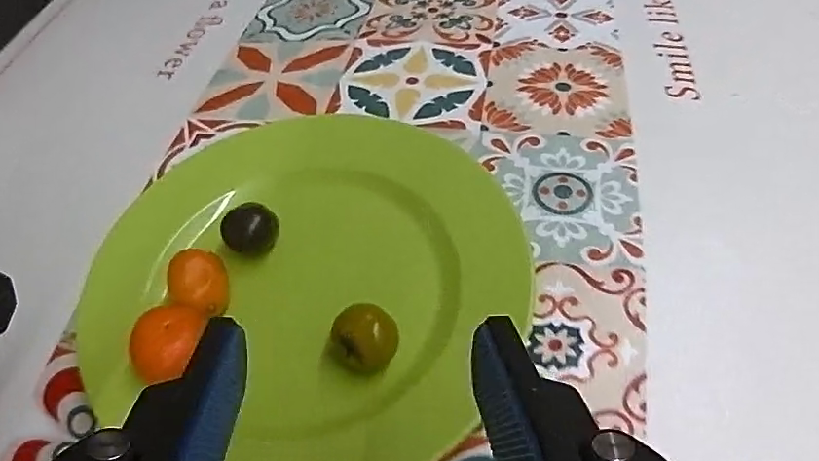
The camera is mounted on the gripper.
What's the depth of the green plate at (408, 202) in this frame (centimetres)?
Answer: 30.7cm
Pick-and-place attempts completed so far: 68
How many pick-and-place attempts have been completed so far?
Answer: 68 pick-and-place attempts have been completed so far.
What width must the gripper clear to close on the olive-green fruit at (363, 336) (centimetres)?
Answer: 2.9cm
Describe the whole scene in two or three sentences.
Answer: A round green plate holds four small, rounded fruit-like items: two orange, one dark brown and one olive-green. It sits on a white surface with a band of colourful tile-style patterns and some red lettering. Two dark gripper fingers reach in from the bottom of the picture.
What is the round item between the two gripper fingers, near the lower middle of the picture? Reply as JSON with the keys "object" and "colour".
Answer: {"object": "small round fruit-like item", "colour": "olive-green"}
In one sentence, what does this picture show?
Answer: A robot gripper is positioned over a plate of small round fruit-like items on a surface with a decorative tile pattern.
